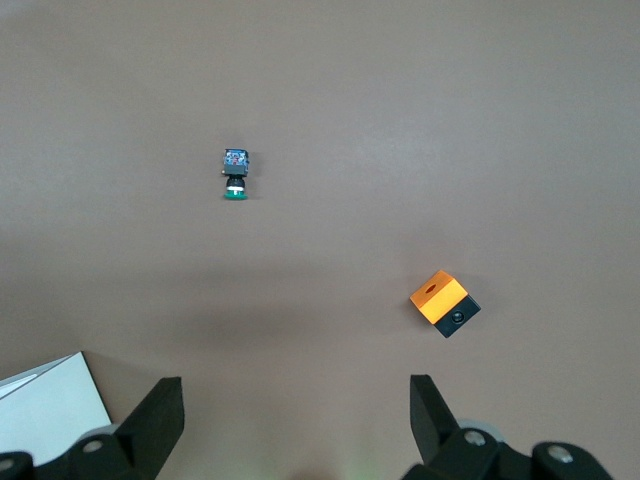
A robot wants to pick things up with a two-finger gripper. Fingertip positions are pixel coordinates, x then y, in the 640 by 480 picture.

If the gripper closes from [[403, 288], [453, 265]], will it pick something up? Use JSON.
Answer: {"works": false, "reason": "slips"}

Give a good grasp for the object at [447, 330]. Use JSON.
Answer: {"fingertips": [[423, 322], [466, 285]]}

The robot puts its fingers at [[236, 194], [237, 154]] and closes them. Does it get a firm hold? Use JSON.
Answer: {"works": false, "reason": "too_narrow"}

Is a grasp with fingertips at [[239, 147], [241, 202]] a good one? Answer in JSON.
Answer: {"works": true}

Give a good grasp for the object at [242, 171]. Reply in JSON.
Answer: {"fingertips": [[222, 174], [255, 175]]}

